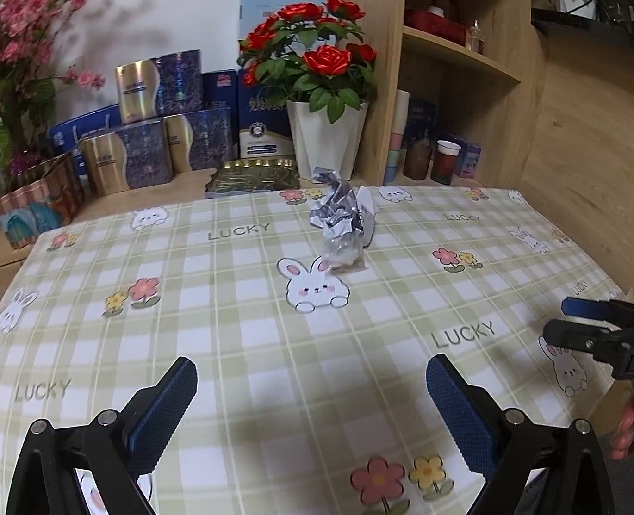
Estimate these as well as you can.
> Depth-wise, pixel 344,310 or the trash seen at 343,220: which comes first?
pixel 344,310
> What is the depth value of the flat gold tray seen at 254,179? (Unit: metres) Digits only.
0.628
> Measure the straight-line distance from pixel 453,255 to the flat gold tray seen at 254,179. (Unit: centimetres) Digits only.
45.4
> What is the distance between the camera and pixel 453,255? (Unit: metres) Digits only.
0.394
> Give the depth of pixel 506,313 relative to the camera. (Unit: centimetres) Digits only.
30.3
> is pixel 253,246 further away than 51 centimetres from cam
no
